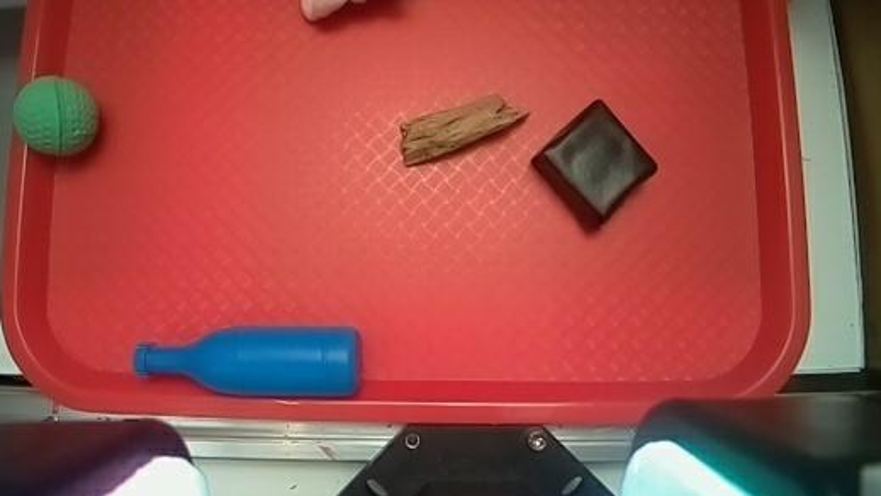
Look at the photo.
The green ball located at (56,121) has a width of 42 millimetres.
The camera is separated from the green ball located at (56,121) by 276 millimetres.
